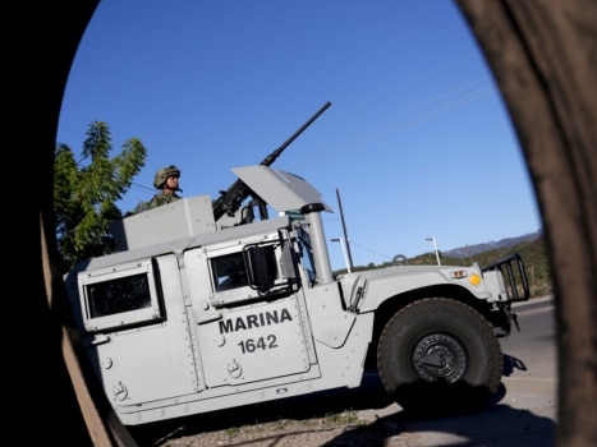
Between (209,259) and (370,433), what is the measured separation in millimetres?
2435

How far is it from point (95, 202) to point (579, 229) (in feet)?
38.4

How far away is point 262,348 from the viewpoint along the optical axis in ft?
21.0

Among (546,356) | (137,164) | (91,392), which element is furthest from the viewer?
(137,164)

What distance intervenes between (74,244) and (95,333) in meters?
4.84

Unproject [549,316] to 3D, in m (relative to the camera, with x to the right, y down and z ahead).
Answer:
(5.08, 1.88, 12.74)

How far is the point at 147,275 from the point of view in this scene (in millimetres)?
6705

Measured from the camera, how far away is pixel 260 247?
636cm

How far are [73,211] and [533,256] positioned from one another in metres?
30.1

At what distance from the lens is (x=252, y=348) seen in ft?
21.1

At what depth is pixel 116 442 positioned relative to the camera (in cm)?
201

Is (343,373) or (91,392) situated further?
(343,373)

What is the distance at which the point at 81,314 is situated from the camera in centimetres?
689

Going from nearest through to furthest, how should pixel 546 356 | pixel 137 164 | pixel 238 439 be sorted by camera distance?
pixel 238 439 < pixel 546 356 < pixel 137 164

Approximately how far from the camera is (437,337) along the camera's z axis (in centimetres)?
618

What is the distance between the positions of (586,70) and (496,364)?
19.2 feet

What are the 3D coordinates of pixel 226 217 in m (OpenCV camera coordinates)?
(-0.97, -0.08, 8.23)

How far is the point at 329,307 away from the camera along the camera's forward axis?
6461 mm

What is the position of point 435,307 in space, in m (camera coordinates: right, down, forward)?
(1.39, 0.85, 6.33)

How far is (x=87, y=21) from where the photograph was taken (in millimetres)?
1924

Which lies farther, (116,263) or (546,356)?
(546,356)

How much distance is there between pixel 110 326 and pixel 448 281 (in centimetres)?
368

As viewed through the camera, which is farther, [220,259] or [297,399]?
[297,399]
